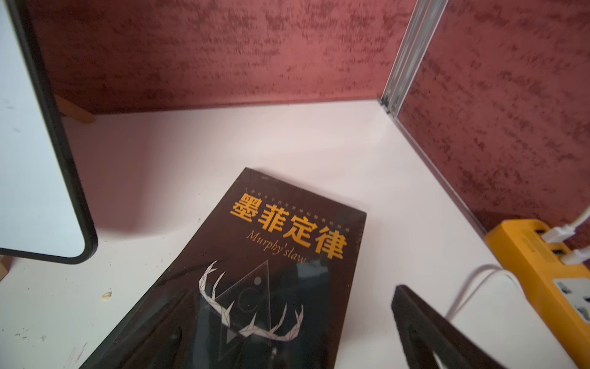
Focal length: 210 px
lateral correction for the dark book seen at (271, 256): left
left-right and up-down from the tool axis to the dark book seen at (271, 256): 1.8 centimeters left, 4.9 centimeters down
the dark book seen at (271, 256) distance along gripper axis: 7.5 centimeters
